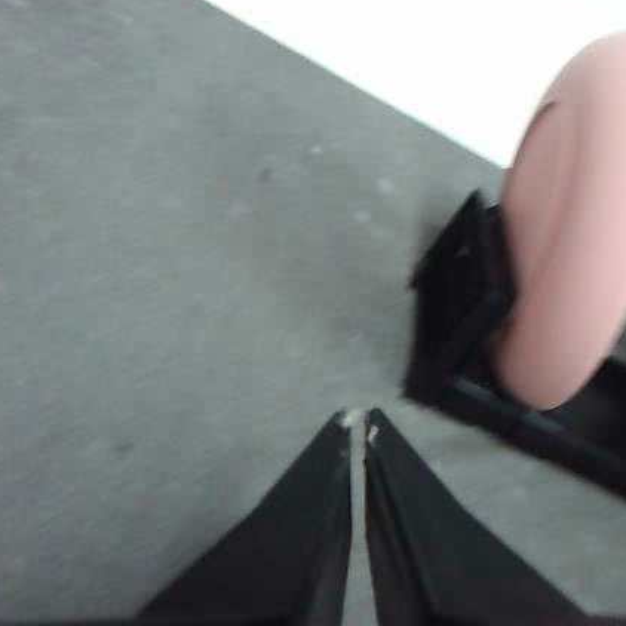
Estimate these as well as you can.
Input: How should I move, left or right, to get my gripper in line with the pink plate seen at (592, 209)?
Output: right
Input: 3.4 inches forward along the gripper axis — would that still leave it short of the pink plate seen at (592, 209)? (yes/no)
Output: Yes.
